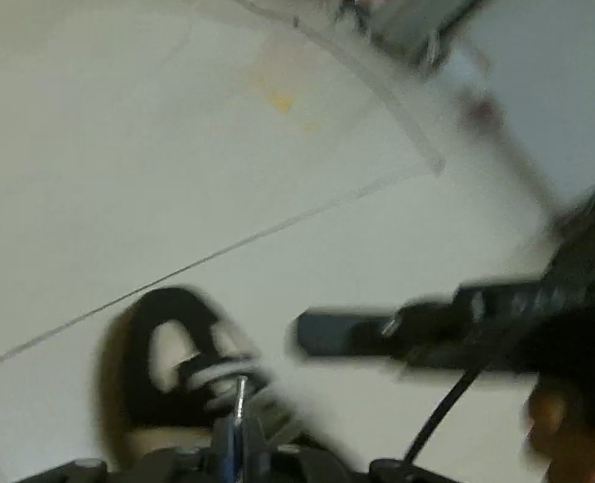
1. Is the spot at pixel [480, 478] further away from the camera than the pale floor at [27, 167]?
yes
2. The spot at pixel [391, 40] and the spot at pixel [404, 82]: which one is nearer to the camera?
the spot at pixel [404, 82]
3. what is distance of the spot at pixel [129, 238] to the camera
around 0.335 m
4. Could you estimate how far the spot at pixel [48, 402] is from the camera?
around 0.217 m
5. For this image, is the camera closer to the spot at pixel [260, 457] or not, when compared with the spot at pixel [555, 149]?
yes
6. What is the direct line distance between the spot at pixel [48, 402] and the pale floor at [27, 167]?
around 0.195 m
